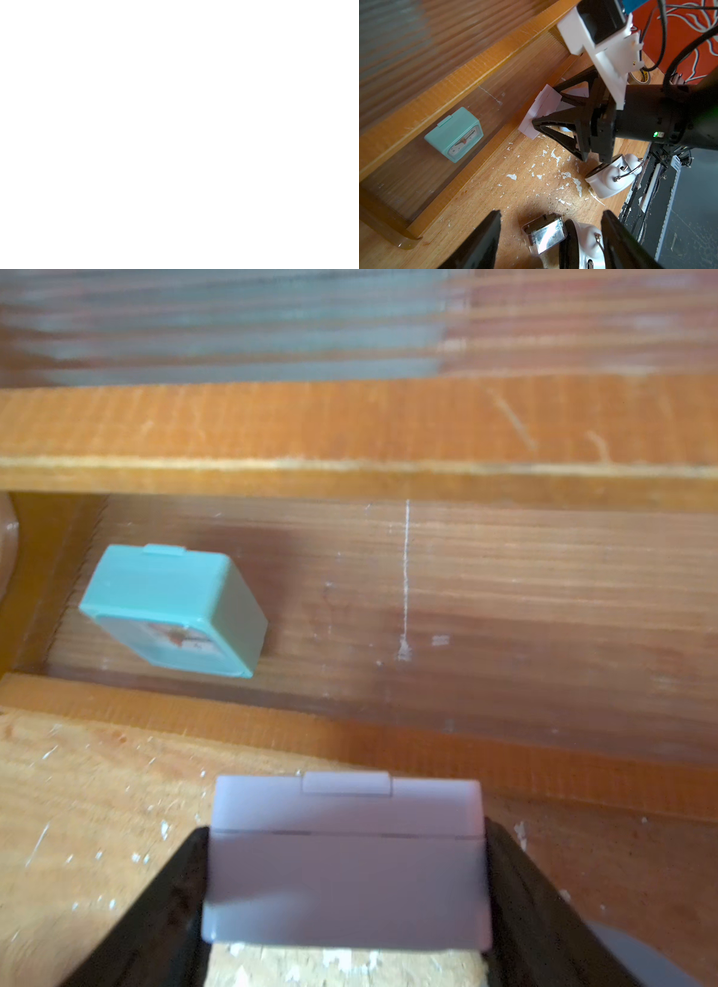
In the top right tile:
Before grasping the dark cube at pixel x=544, y=232, what lateral and vertical alignment move is needed (mm)? Tell me briefly. -> Slide 6 mm left and 132 mm down.
Suppose you drive the end effector forward by 40 mm. Would you still come up short of the dark cube at pixel x=544, y=232? Write 1 for yes and 0 for no. -> 1
